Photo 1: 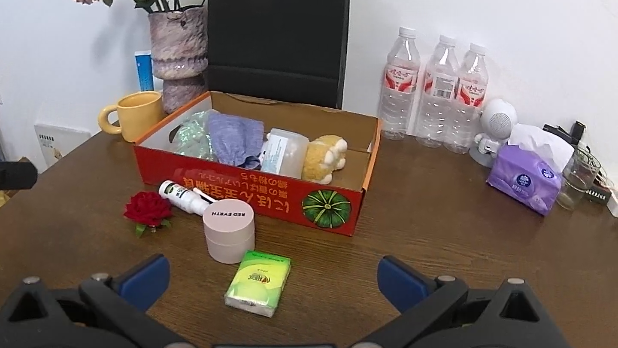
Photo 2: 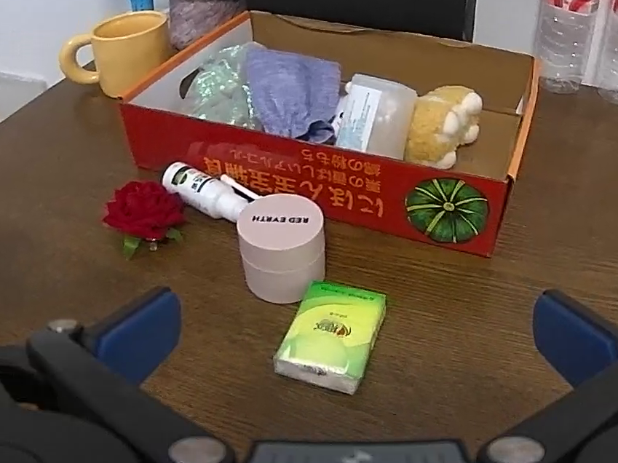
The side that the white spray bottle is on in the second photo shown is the left.
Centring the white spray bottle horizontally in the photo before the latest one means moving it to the right.
